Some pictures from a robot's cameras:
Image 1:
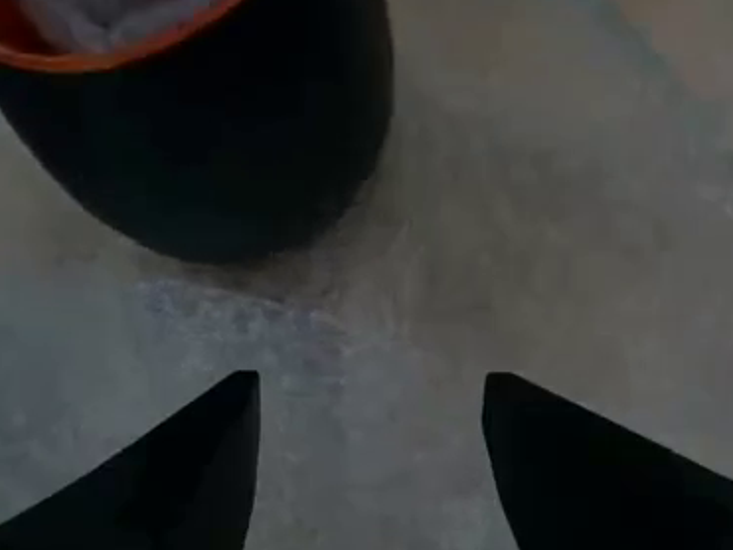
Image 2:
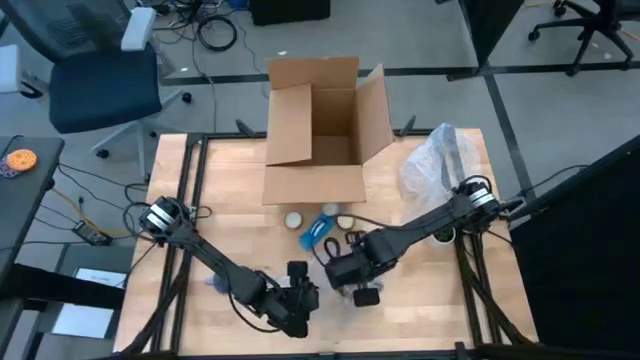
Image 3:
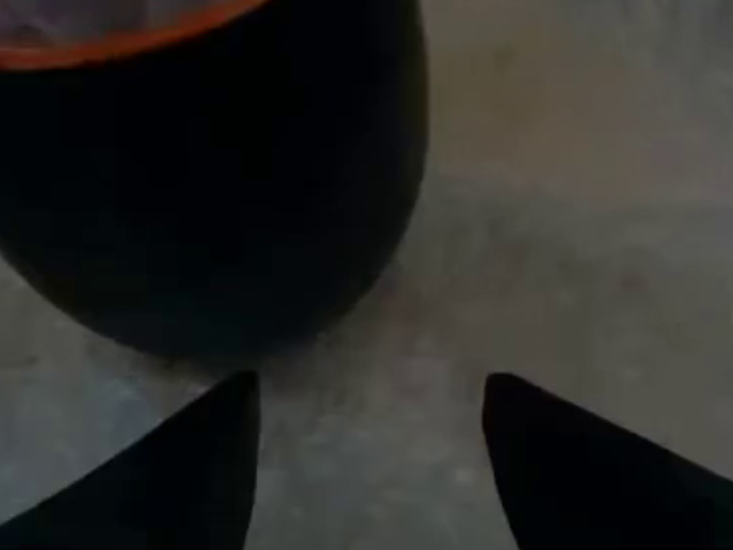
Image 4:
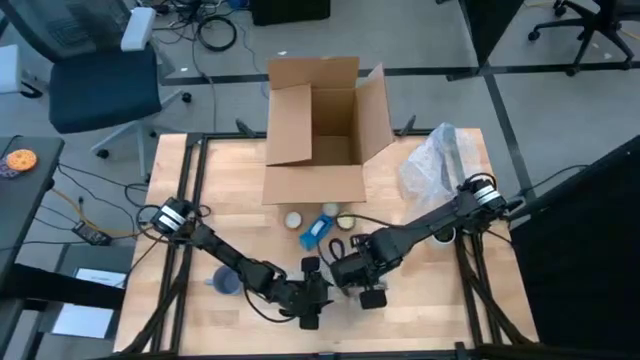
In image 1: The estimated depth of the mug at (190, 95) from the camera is 14.2 centimetres.
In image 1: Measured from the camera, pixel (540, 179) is 21.6 centimetres away.
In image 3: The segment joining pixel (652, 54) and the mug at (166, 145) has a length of 19.4 centimetres.
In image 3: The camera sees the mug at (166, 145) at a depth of 10.0 centimetres.
